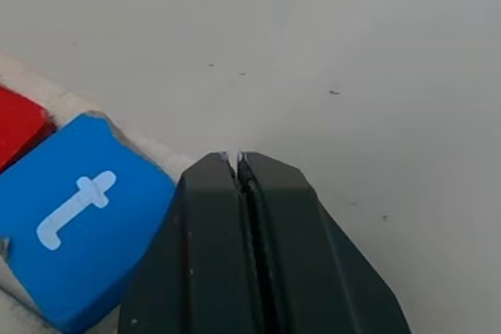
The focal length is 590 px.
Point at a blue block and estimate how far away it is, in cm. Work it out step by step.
Pixel: (80, 208)
Opposite edges: (14, 273), (158, 168)
Apparent span = √((158 − 14)² + (273 − 168)²) = 178 px
Actual span ≈ 2.8 cm
Depth = focal length × actual span ÷ apparent span = 590 × 2.8 ÷ 178 = 9.3 cm
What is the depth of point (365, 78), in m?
0.14
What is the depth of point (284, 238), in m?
0.07
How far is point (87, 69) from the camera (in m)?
0.14
